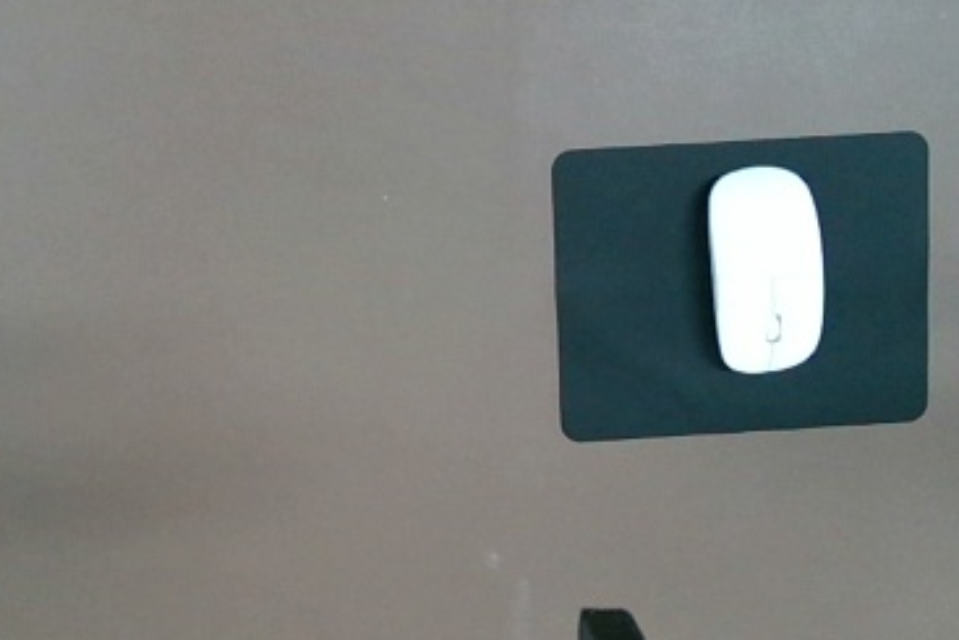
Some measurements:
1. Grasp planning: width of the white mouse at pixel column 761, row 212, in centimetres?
Around 5.8 centimetres, I'd say.
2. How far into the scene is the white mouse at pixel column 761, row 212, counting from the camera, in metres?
The depth is 0.535 metres.
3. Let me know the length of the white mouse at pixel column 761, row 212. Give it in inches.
4.3 inches end to end.
